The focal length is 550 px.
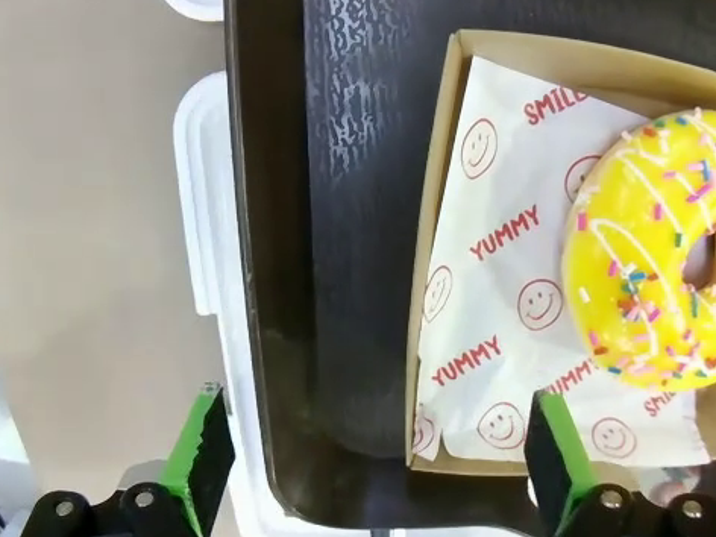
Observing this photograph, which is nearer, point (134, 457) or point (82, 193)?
point (82, 193)

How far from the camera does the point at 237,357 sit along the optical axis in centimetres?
43.9

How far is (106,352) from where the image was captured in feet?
1.514

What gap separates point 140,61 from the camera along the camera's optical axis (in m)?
0.373

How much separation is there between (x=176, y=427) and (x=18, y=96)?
1.079 ft

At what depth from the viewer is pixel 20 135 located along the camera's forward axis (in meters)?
0.394

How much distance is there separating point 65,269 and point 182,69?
0.202 meters

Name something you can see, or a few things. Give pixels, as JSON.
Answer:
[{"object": "yellow donut", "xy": [690, 251]}]

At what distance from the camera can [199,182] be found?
0.380 m

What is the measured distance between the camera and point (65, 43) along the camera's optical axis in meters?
0.368

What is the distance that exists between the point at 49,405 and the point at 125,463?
9.8 centimetres

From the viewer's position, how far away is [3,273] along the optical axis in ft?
1.439

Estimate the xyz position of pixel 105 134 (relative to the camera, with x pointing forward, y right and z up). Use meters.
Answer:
(0.393, -0.197, 0.105)

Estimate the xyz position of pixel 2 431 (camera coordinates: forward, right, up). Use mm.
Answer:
(659, -512, -236)

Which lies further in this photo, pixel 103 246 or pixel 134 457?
pixel 134 457

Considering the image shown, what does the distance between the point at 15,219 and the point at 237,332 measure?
22.4 centimetres

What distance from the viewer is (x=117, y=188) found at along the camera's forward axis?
1.340 ft

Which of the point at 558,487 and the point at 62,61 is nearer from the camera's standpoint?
the point at 558,487
